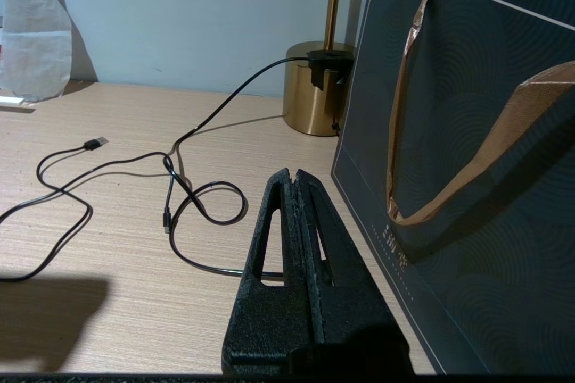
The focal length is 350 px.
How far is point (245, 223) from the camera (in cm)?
40.3
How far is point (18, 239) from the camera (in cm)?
37.3
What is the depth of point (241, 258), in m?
0.367
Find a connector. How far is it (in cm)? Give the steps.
Location: (167, 210)
Edge pixels: (167, 207), (167, 233)
Size in pixels = 233 - 207 = 26 px
True size ≈ 3.1 cm
Distance from the camera = focal length * true size / size in pixels = 350 * 3.1 / 26 = 41.7 cm
